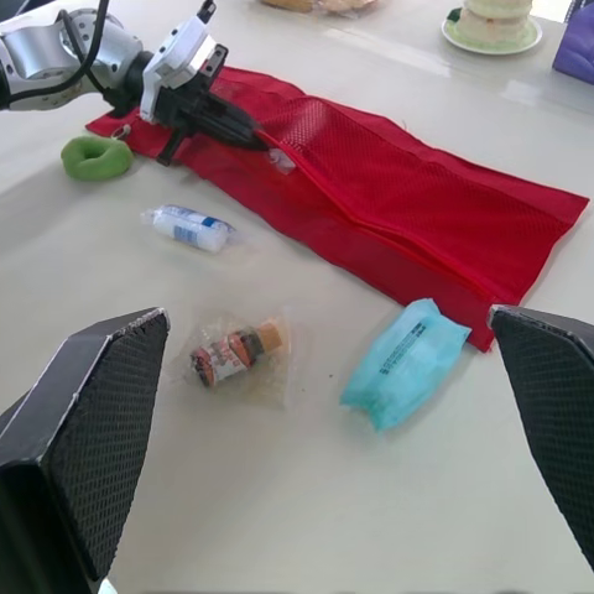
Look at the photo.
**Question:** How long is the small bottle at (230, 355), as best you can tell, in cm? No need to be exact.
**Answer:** 7

